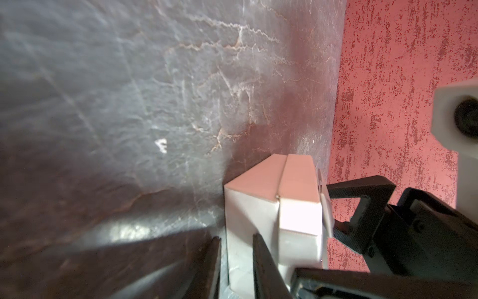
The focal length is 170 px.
| the lid at (x=300, y=186) vertical misalignment, end effector frame | 0.03 m up |
| lateral correction for the lid at (x=300, y=186) | Right |
